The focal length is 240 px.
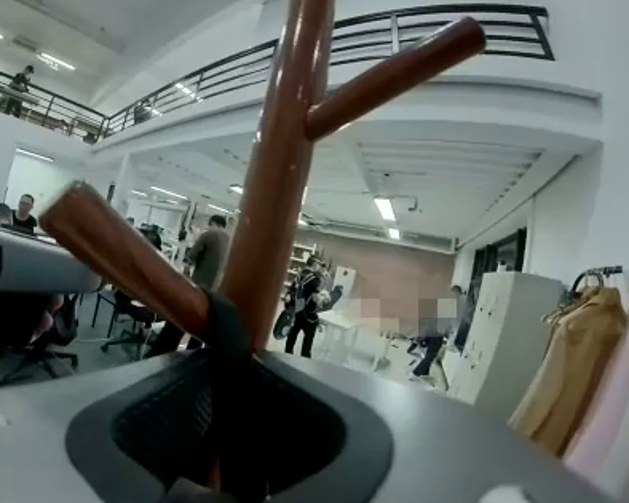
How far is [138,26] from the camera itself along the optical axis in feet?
9.927

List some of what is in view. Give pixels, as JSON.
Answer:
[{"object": "peg", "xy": [125, 256]}]

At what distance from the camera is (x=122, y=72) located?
4.031m

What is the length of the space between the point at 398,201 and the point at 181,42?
4.863 meters

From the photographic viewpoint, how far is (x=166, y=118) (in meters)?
2.511

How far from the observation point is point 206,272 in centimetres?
188.7

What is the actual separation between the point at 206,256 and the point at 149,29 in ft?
18.752

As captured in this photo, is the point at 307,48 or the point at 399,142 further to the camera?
the point at 399,142

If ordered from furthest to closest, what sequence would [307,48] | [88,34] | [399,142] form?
[88,34] > [399,142] > [307,48]

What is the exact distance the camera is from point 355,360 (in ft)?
14.182

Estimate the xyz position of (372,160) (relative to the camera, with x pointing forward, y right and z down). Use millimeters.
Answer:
(2875, 733, -1073)

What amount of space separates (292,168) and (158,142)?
3616mm

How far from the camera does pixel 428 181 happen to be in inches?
123.47

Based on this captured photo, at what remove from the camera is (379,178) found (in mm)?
3365

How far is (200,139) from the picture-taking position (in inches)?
91.15

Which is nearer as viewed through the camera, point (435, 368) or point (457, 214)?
point (457, 214)

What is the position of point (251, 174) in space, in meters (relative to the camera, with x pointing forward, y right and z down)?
(0.109, -0.029, -0.037)

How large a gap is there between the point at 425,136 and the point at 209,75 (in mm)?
3017
